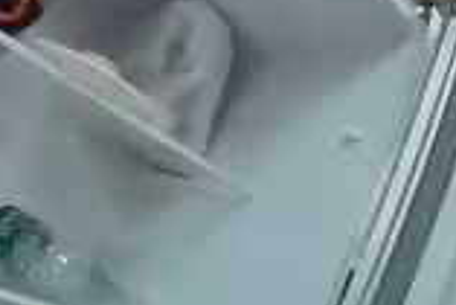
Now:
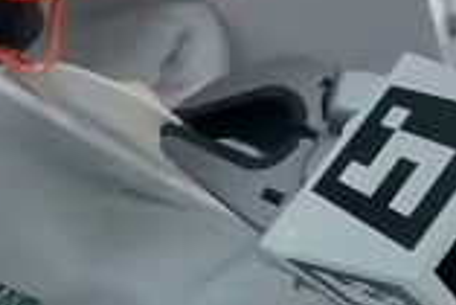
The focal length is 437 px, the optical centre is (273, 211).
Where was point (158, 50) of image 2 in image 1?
[163, 38]
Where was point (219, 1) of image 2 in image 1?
out of view
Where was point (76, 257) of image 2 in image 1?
[113, 223]
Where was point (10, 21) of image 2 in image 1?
out of view
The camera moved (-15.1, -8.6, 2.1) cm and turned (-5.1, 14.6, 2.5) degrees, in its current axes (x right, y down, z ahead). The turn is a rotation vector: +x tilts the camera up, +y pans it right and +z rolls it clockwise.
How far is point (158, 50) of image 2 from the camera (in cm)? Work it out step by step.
Match in image 1: (163, 38)
Lens distortion: too large to triangulate
Depth ≈ 42.3 cm
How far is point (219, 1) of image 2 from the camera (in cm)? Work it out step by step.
Match in image 1: out of view, so can't triangulate
Depth ≈ 42.9 cm
